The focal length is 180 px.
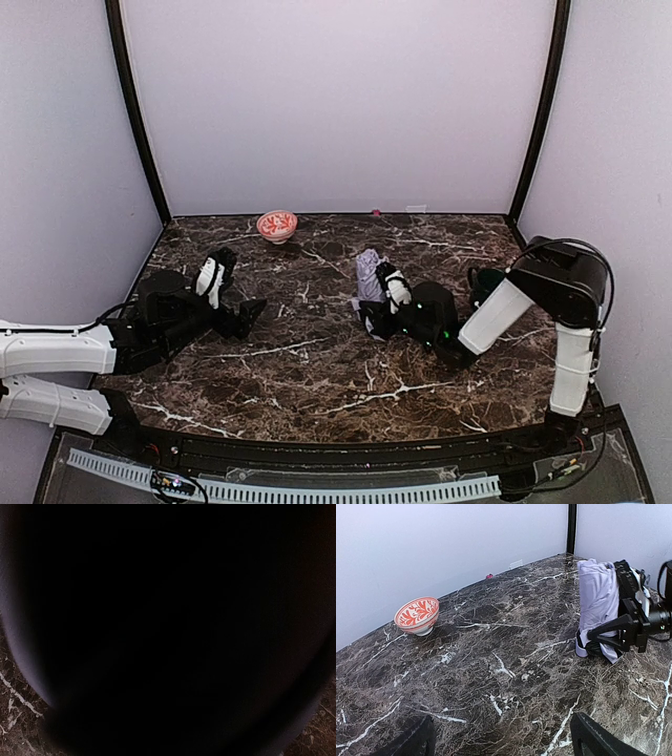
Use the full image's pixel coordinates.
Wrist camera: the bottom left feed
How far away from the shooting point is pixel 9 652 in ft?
0.71

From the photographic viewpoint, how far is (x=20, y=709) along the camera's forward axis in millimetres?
150

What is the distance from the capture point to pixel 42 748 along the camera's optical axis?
123 millimetres

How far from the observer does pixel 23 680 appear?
0.18 metres

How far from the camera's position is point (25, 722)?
0.459 ft

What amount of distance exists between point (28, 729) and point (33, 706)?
28 mm

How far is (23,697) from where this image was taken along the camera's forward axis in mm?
162

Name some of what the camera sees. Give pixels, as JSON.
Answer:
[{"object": "umbrella", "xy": [168, 630]}]

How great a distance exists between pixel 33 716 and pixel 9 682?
7.7 cm

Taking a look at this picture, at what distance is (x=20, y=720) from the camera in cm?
14.0

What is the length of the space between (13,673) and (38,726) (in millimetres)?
103

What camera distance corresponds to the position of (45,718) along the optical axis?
0.15 meters

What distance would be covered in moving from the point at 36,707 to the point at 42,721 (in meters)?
0.02

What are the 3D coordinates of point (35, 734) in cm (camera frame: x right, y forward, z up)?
(-13.2, 13.2, -10.8)

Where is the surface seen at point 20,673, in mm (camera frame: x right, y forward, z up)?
(-197, 189, -59)
